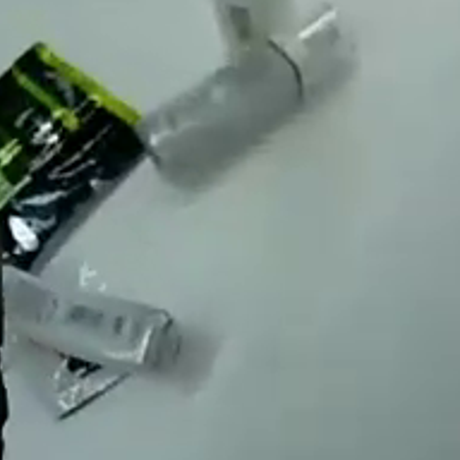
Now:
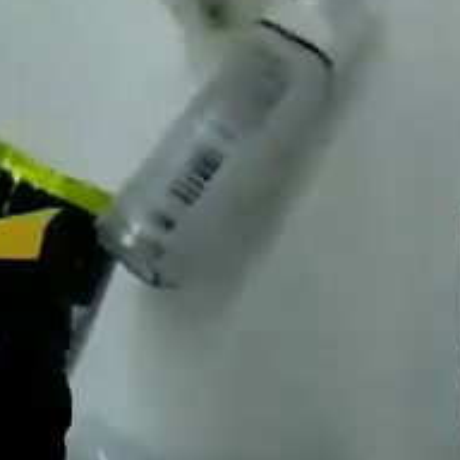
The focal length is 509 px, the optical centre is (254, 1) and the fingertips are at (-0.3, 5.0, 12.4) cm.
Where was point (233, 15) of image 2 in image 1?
[252, 33]
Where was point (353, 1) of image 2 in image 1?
[327, 46]
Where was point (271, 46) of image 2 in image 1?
[269, 56]
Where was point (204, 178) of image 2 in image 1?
[207, 114]
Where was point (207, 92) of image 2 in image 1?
[224, 72]
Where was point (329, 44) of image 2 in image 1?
[303, 66]
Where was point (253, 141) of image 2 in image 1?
[240, 102]
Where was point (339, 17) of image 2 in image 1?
[314, 53]
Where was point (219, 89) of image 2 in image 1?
[234, 72]
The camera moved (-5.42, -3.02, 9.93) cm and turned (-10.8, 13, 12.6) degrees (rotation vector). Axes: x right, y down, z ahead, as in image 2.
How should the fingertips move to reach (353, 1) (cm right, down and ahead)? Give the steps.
Same point in image 1: (327, 46)
Lens distortion: small
With the camera's turn undone = (327, 46) rotated by (10.8, -13, -12.6) degrees = (209, -54)
Disparity in x = 209 − 353 = -144 px
Pixels from centre = 209 − 254 = -45 px
Depth = (focal length × move right − pixels from centre × move ahead) ÷ disparity = (509 × (-5.42) − (-45) × 9.93) ÷ (-144) = (-2758.78 − (-446.85)) ÷ (-144) = -2311.93 ÷ (-144) = 16.1 cm
Right of the camera = (x − centre x) × depth ÷ focal length = (353 − 254) × 16.1 ÷ 509 = 3.1 cm
Down from the camera = (y − centre y) × depth ÷ focal length = (1 − 1) × 16.1 ÷ 509 = 0.0 cm
From the fingertips = (right, down, depth) − fingertips = (3.1, 0.0, 16.1) − (-0.3, 5.0, 12.4) = (3.4, -5.0, 3.7) cm
Between the fingers? no
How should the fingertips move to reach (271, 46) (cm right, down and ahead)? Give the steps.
Same point in image 1: (269, 56)
Lens distortion: small
With the camera's turn undone = (269, 56) rotated by (10.8, -13, -12.6) degrees = (154, -32)
Disparity in x = 154 − 271 = -117 px
Pixels from centre = 154 − 254 = -100 px
Depth = (focal length × move right − pixels from centre × move ahead) ÷ disparity = (509 × (-5.42) − (-100) × 9.93) ÷ (-117) = (-2758.78 − (-993)) ÷ (-117) = -1765.78 ÷ (-117) = 15.1 cm
Right of the camera = (x − centre x) × depth ÷ focal length = (271 − 254) × 15.1 ÷ 509 = 0.5 cm
Down from the camera = (y − centre y) × depth ÷ focal length = (46 − 1) × 15.1 ÷ 509 = 1.3 cm
From the fingertips = (right, down, depth) − fingertips = (0.5, 1.3, 15.1) − (-0.3, 5.0, 12.4) = (0.8, -3.7, 2.7) cm
Between the fingers? no
